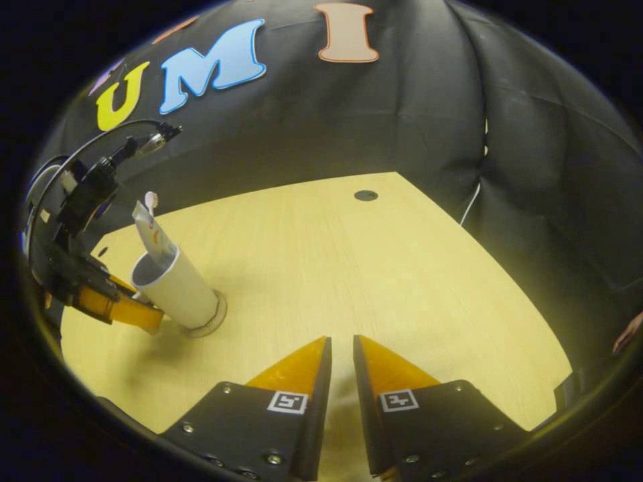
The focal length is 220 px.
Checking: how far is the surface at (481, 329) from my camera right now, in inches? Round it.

8 inches

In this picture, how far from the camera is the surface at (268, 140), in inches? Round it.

21 inches

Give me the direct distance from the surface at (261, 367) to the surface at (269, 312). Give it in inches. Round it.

4 inches

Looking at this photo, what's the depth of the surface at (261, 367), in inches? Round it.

8 inches

